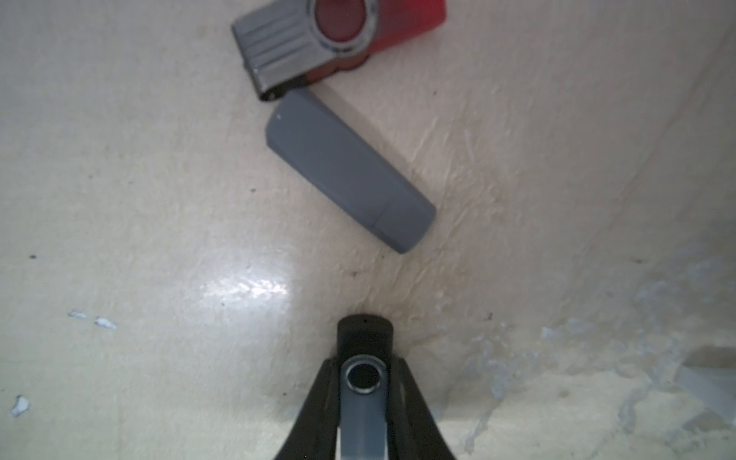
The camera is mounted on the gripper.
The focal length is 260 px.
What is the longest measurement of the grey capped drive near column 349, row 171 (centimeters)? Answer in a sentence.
The true length of the grey capped drive near column 349, row 171, not its pixel size, is 5.5 centimeters.
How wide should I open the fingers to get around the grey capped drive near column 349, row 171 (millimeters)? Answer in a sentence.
The real-world width of the grey capped drive near column 349, row 171 is close to 19 millimeters.
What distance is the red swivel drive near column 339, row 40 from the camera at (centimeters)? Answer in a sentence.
The camera sees the red swivel drive near column 339, row 40 at a depth of 6.7 centimeters.
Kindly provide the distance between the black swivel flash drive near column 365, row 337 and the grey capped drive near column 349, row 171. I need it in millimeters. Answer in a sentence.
Between the black swivel flash drive near column 365, row 337 and the grey capped drive near column 349, row 171, the distance is 51 millimeters.
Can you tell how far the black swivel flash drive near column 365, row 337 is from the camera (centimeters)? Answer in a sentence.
In camera coordinates, the black swivel flash drive near column 365, row 337 has a depth of 8.7 centimeters.
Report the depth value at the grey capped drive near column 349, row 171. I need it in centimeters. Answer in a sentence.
The grey capped drive near column 349, row 171 is at a depth of 7.6 centimeters.
